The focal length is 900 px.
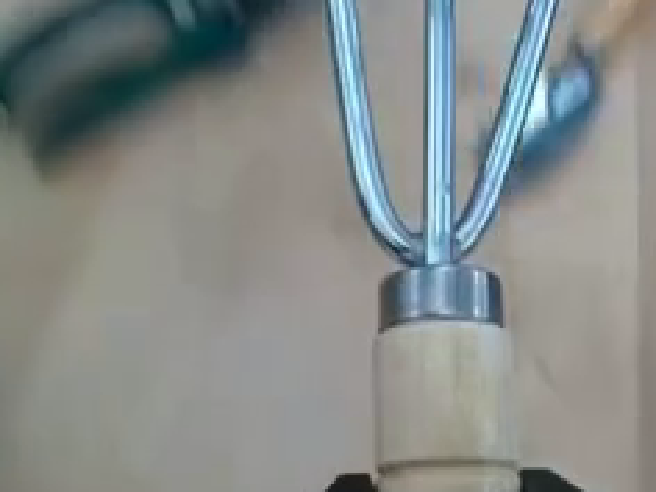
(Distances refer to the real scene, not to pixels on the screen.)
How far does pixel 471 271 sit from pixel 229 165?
22.8cm

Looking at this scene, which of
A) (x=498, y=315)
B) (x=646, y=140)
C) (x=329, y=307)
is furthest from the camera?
(x=646, y=140)

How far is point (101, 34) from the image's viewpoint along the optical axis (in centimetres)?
34.9

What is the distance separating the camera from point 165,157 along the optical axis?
327 millimetres

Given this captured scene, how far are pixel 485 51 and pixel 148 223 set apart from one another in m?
0.16

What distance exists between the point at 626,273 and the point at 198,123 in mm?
162

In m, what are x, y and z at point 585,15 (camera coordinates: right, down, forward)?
(0.109, -0.097, 0.392)

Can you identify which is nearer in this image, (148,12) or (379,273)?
(379,273)

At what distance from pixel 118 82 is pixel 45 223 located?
0.06 meters

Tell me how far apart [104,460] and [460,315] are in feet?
0.59

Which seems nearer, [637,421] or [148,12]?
[637,421]

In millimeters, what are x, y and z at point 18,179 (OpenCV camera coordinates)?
(-106, -22, 315)

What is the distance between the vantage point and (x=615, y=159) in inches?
13.54

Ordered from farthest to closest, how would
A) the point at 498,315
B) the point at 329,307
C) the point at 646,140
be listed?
the point at 646,140 → the point at 329,307 → the point at 498,315

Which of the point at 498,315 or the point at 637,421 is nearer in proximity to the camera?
the point at 498,315

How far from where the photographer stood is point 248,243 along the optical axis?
12.08 inches

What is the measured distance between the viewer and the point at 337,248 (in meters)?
0.31

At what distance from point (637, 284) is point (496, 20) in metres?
0.14

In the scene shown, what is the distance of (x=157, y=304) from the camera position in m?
0.29

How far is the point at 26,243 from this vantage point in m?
0.30

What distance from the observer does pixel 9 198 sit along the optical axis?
31.0 centimetres

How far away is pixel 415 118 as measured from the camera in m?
0.35

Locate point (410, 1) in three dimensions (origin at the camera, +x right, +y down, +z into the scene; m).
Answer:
(0.035, -0.101, 0.389)
